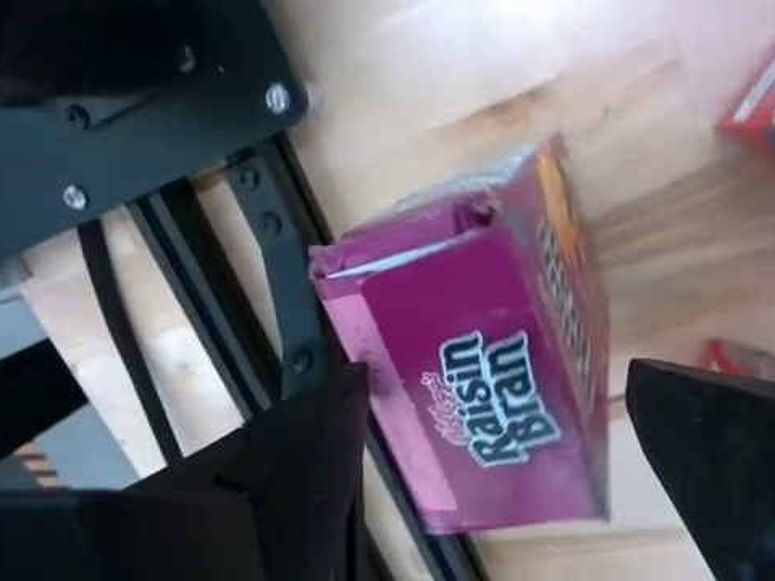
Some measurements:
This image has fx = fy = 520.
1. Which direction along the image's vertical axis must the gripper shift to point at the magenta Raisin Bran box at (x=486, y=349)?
up
